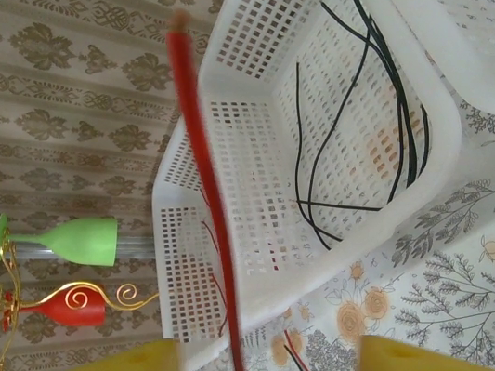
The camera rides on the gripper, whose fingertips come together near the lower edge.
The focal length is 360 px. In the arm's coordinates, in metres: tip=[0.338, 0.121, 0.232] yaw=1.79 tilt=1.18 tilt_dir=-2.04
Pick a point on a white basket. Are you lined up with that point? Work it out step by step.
White basket: pixel (265, 31)
Spot straight below the gripper: right of the image
Gap right in the image ≈ -0.259 m
Gap up in the image ≈ 0.325 m
Image right, in the arm's axes = (cos(yaw), sin(yaw)) = (cos(1.79), sin(1.79)) = (-0.217, 0.976)
Image up, in the arm's axes = (-sin(yaw), cos(yaw)) = (-0.976, -0.217)
Move = gap right × image right + gap up × image up = -0.259 × (-0.217, 0.976) + 0.325 × (-0.976, -0.217) = (-0.261, -0.323) m
Goal = tip + move = (0.338, 0.121) + (-0.261, -0.323) = (0.077, -0.202) m
Distance to move = √((-0.261)² + (-0.323)²) = 0.415 m
Lined up (within 0.02 m)? 0.415 ≥ 0.02, so no
